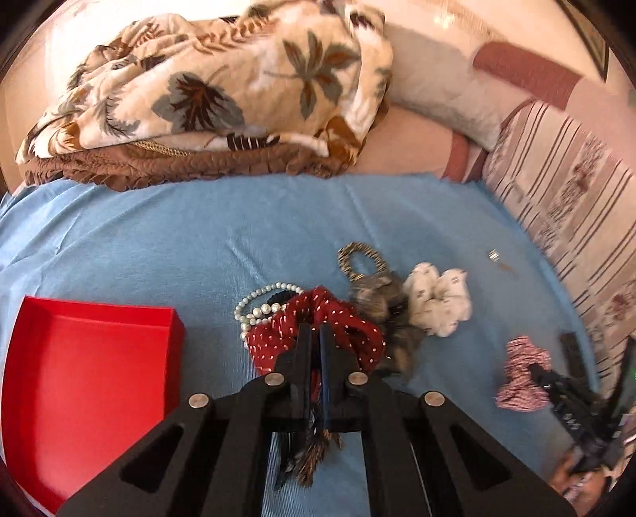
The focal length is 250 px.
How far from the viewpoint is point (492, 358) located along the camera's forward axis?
9.02 inches

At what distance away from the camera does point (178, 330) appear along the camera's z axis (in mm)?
183

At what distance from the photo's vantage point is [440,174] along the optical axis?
1.709 feet

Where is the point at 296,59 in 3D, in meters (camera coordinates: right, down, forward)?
(-0.029, -0.308, 0.265)

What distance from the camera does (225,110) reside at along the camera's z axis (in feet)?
0.923

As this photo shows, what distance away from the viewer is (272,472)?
13.7cm

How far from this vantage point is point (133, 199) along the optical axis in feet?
0.983

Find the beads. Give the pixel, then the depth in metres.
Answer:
(258, 306), 0.234 metres

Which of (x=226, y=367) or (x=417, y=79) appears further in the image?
(x=417, y=79)

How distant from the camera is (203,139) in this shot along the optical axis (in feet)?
1.034

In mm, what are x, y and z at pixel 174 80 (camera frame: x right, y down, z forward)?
(-207, -272, 233)

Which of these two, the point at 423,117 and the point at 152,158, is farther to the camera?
the point at 423,117

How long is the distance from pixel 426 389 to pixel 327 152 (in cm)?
39.3

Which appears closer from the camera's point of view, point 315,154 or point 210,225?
point 210,225

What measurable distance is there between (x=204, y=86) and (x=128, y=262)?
26.0 cm

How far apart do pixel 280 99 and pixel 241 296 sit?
28.7 centimetres

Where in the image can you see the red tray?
(92, 378)

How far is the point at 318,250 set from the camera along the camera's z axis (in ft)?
0.970

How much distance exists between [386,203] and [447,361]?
27.2cm
